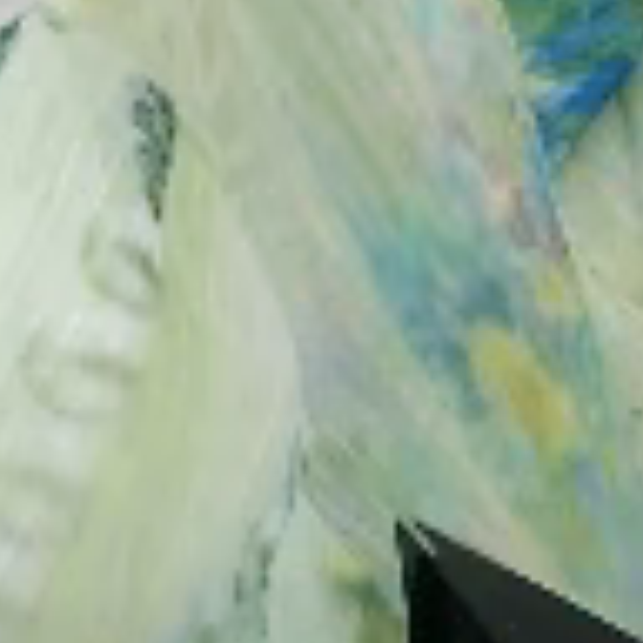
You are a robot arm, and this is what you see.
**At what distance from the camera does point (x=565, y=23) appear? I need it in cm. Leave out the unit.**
52.9

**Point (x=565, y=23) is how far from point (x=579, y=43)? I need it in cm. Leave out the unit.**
1.0

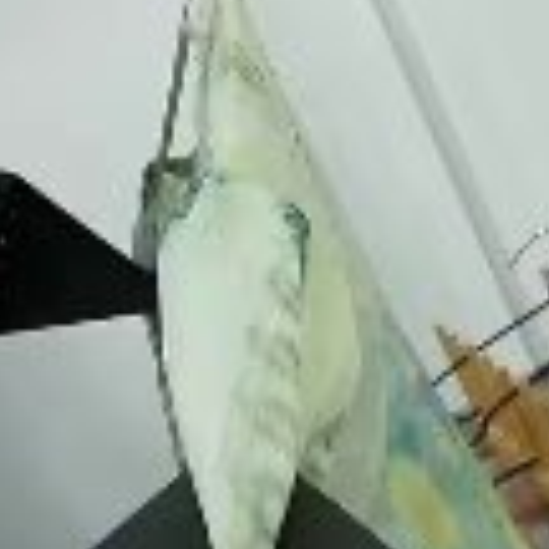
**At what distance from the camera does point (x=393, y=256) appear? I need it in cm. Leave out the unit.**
115.9

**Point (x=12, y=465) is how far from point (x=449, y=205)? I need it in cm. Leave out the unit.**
51.8

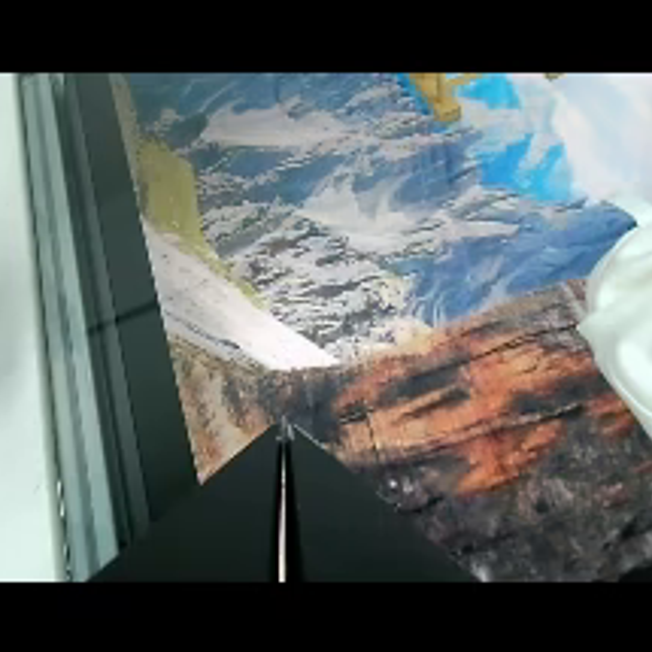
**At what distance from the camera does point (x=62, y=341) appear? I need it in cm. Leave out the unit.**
62.8

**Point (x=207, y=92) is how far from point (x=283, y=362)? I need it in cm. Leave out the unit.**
39.0

